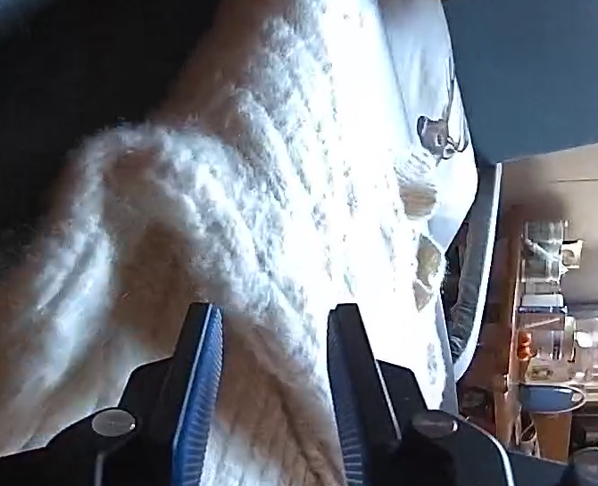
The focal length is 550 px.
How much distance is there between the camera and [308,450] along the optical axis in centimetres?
22.0

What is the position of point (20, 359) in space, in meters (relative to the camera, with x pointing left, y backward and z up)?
(0.054, -0.096, -0.024)

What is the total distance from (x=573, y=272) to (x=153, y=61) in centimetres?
176.1

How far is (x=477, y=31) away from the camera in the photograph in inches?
33.35

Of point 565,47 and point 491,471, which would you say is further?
point 565,47

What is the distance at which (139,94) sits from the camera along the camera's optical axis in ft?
0.496

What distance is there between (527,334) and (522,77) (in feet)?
2.615

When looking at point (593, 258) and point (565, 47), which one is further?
point (593, 258)

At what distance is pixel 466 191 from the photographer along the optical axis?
93.7 cm

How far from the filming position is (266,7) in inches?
6.71

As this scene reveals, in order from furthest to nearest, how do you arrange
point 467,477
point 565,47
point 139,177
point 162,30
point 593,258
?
point 593,258, point 565,47, point 162,30, point 139,177, point 467,477

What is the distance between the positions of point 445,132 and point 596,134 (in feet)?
1.404

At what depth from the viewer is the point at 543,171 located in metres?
1.384

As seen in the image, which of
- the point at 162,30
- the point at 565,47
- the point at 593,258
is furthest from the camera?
the point at 593,258

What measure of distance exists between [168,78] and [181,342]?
94mm

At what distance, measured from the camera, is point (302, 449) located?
0.220 meters

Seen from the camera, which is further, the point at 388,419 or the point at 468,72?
the point at 468,72

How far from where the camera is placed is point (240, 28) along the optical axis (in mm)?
166

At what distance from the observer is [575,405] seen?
198.5cm

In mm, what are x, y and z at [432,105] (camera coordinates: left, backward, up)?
(-196, -762, 196)

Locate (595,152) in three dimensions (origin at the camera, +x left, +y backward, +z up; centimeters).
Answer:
(-79.7, -129.8, 22.0)

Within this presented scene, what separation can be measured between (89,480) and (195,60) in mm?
134

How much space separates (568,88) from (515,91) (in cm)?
10.8
